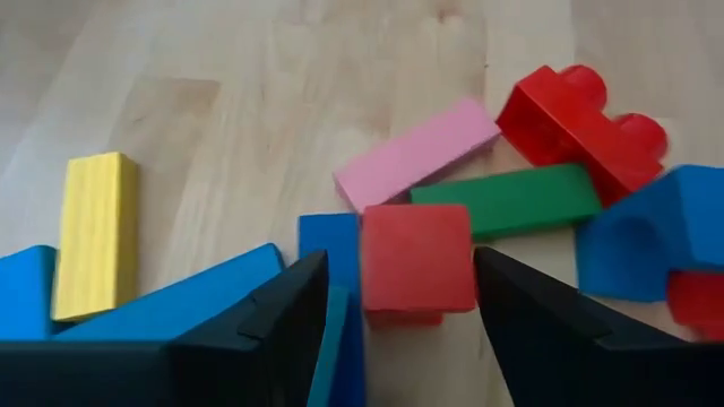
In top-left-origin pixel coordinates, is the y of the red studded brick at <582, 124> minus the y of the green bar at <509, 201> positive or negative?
negative
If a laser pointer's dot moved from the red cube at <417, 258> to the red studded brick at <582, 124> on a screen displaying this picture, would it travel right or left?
right
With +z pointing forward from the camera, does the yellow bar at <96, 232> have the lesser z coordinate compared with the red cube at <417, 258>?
no
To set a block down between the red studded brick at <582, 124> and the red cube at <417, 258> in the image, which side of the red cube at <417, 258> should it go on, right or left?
right
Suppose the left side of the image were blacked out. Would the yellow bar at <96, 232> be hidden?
yes
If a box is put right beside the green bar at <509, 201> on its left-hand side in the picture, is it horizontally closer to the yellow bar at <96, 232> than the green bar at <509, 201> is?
yes
